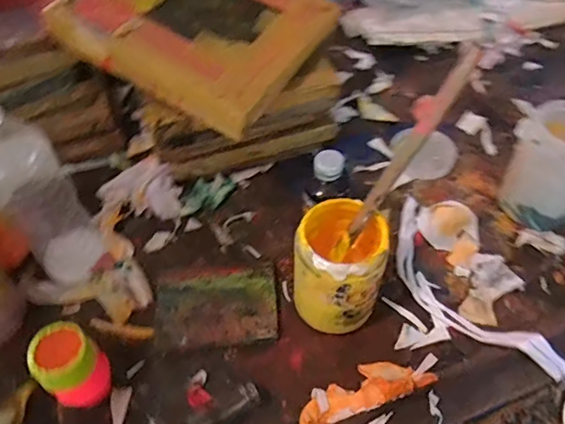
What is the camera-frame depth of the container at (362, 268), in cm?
56.0
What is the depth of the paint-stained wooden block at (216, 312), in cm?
60.5
